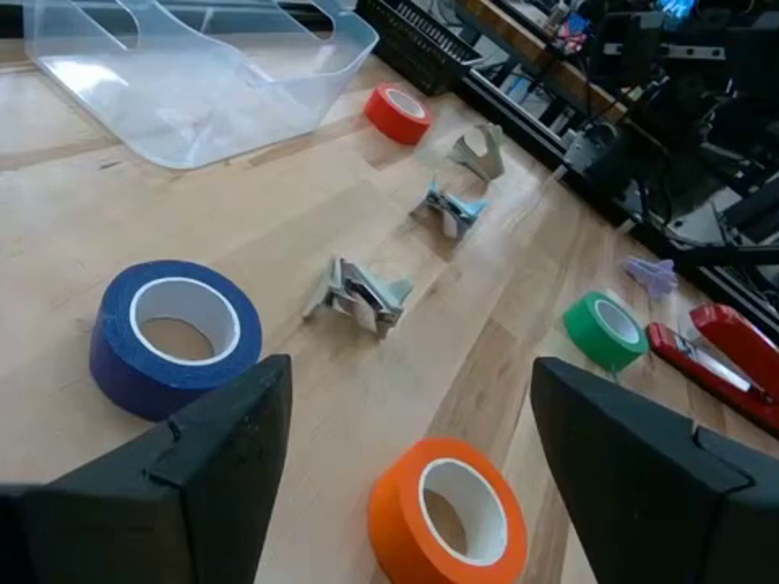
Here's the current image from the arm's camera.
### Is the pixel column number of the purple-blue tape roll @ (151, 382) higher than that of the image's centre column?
No

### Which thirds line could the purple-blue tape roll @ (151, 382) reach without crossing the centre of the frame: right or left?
Left

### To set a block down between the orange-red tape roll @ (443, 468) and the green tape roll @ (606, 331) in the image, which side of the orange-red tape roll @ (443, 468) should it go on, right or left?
Right

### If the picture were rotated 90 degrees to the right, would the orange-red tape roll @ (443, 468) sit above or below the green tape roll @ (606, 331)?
Above

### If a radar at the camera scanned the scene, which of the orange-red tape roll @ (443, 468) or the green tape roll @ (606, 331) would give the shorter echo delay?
The orange-red tape roll

